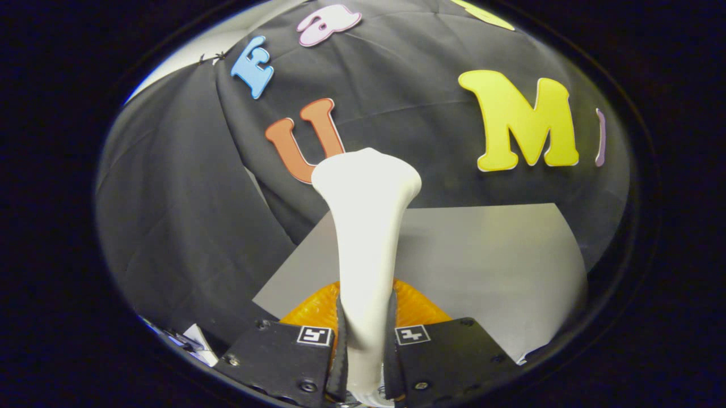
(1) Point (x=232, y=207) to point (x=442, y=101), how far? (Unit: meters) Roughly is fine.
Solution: 0.77m
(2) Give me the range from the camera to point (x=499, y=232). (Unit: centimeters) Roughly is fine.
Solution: 23cm
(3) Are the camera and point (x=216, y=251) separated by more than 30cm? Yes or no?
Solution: yes
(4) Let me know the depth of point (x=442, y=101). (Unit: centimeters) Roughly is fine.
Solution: 35cm
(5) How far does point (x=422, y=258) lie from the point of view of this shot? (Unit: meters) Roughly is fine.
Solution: 0.24m
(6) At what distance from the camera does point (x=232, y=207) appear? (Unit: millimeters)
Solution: 539mm
